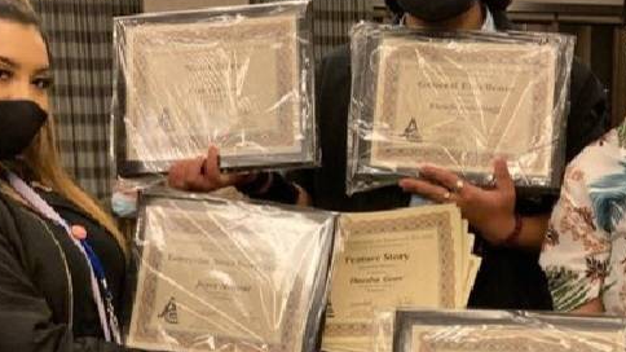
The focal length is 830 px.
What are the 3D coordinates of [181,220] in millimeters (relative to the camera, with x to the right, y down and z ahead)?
(-173, 59, 1121)

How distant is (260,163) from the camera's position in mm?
1132

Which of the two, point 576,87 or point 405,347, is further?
point 576,87

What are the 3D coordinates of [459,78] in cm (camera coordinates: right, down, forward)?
(20, -13, 111)

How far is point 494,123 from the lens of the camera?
1.09m

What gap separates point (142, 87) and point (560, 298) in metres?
0.63

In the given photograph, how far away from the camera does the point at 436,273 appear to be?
3.60 ft

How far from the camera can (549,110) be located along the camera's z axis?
3.55 ft

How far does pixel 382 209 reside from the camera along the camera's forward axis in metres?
1.22

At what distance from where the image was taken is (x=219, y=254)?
111 cm

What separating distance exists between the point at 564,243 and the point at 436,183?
18cm

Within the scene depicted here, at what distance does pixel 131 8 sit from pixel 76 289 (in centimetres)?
382

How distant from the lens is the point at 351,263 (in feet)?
3.72

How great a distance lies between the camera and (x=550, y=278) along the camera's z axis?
3.54 ft

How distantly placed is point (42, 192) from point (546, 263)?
28.1 inches

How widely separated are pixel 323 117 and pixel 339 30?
3.78 m

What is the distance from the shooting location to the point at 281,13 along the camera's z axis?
44.7 inches

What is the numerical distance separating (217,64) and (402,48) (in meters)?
0.26

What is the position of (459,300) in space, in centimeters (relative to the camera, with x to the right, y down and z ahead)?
(19, 16, 108)
